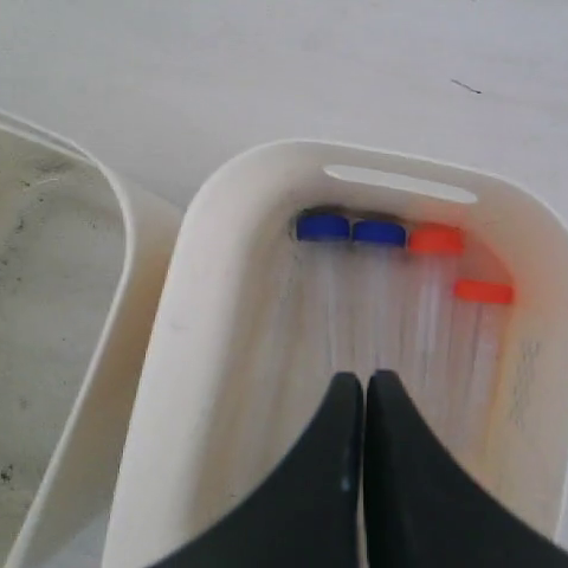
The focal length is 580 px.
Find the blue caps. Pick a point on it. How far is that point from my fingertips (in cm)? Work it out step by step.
Where the fingertips would meet: pixel (366, 415), depth ≈ 12.0 cm
Blue caps: pixel (321, 226), depth ≈ 36.8 cm
Ahead = object depth - fingertip depth = 36.8 - 12.0 = 24.8 cm
Right of the fingertips ≈ -2.9 cm
Down from the fingertips ≈ -5.3 cm
Distance = sqrt(ahead^2 + right^2 + down^2) = sqrt(24.8^2 + (-2.9)^2 + (-5.3)^2) = 25.5 cm
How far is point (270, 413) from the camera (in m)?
0.38
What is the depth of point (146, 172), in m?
0.40
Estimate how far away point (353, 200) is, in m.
0.35
